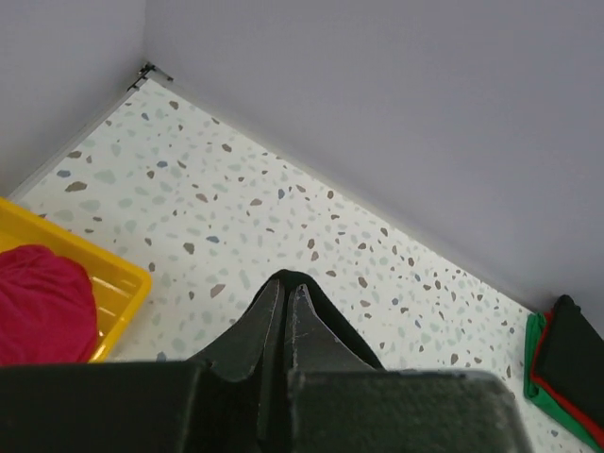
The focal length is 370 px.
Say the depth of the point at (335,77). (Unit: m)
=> That's 0.570 m.
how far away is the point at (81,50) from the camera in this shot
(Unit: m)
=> About 0.492 m from the camera.
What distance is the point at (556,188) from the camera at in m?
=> 0.594 m from the camera.
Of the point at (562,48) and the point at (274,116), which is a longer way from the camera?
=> That's the point at (274,116).
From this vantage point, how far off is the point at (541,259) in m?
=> About 0.723 m.
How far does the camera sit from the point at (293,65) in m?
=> Depth: 0.575 m.
